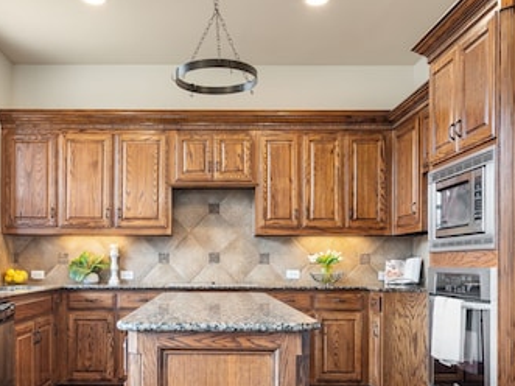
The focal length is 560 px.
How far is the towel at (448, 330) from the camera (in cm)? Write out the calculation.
Opposite edges: (449, 297), (447, 364)
Physical span ~ 37.3 cm
Span in pixels = sqrt((449 - 447)**2 + (364 - 297)**2) = 67 px
Distance from the camera = focal length * physical span / span in pixels = 560 * 37.3 / 67 = 311.8 cm
